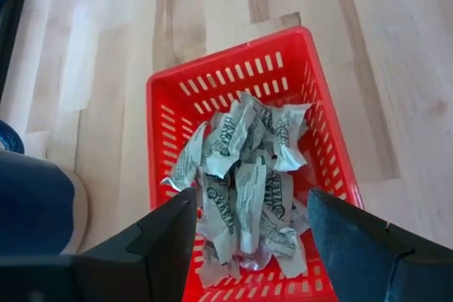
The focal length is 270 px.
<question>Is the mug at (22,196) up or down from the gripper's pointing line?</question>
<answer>down</answer>
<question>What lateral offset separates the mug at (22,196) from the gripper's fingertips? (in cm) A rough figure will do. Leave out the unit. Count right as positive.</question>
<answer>-15</answer>
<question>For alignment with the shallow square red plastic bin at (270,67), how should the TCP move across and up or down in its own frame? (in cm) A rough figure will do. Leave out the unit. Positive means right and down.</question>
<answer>+2, -5</answer>
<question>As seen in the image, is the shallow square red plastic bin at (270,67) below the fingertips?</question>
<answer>no</answer>
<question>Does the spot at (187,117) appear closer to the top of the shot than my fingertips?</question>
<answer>yes</answer>
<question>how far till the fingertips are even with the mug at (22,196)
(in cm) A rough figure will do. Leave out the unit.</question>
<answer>7</answer>
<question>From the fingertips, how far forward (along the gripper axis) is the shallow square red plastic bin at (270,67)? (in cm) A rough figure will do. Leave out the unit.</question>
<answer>10</answer>
